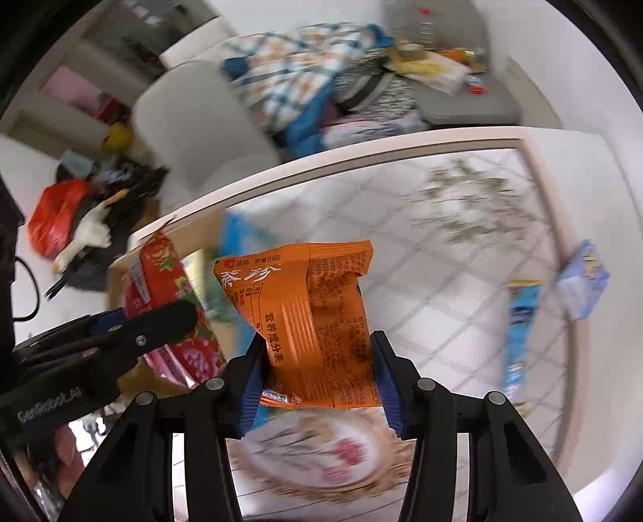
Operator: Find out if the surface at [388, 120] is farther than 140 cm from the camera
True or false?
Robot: False
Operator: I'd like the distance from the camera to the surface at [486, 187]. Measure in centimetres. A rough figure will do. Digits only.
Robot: 25
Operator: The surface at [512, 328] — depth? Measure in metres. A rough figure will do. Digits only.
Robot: 0.21
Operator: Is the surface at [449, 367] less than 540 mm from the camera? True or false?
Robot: True
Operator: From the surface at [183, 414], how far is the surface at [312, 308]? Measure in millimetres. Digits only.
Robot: 67
